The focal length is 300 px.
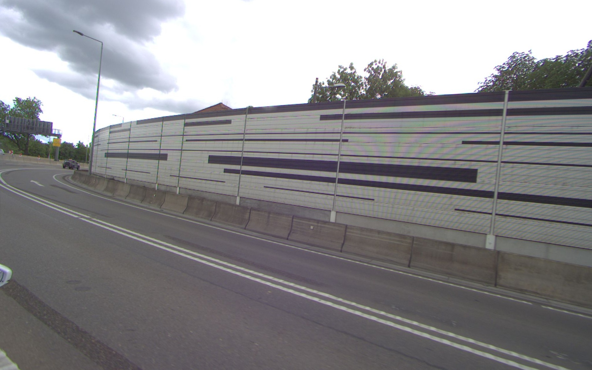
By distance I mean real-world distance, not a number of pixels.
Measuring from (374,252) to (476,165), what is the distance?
395cm

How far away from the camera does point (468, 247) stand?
7.88 metres

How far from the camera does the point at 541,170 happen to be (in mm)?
8233

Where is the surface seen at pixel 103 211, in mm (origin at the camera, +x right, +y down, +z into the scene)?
(-7197, 654, 11279)

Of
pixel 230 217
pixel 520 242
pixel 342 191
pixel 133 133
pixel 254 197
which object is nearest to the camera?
pixel 520 242

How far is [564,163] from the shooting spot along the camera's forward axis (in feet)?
26.3

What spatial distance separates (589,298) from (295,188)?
8973 millimetres

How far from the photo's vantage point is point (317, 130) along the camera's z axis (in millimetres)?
11932

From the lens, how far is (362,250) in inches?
359

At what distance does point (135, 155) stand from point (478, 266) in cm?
2113

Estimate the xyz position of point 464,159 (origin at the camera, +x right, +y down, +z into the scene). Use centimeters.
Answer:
(506, -99, 920)

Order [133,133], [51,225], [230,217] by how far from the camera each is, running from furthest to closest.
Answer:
[133,133] > [230,217] > [51,225]

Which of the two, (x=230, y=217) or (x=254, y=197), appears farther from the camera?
(x=254, y=197)

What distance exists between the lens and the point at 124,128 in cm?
2294

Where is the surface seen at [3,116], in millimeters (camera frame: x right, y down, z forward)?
(-69596, -17433, 72104)

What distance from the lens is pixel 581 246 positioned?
25.6ft

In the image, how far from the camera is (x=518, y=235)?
27.8 ft

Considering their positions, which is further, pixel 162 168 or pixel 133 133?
pixel 133 133

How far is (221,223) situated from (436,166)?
819 cm

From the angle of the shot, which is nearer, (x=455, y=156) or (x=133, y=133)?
(x=455, y=156)

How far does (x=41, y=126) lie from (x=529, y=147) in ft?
281

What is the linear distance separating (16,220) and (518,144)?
1323cm

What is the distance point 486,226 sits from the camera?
29.0 feet
